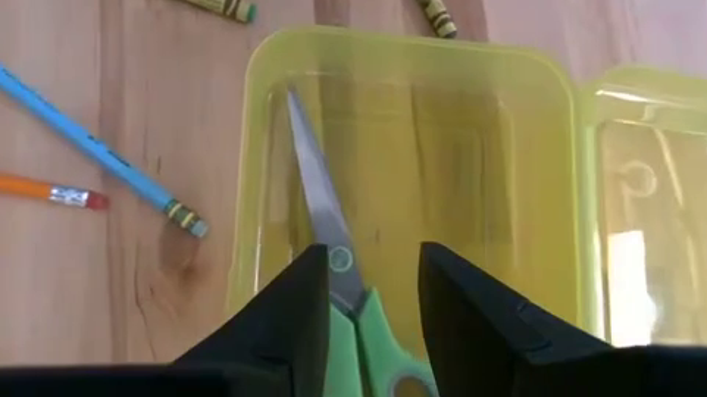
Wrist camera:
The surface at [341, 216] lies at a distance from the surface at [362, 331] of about 5 centimetres.
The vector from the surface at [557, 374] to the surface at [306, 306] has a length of 4 centimetres.
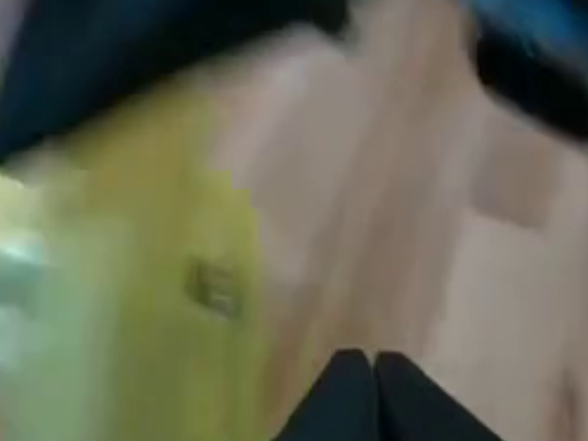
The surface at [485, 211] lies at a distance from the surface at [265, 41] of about 18 centimetres.
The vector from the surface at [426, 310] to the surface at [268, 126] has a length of 11 centimetres.
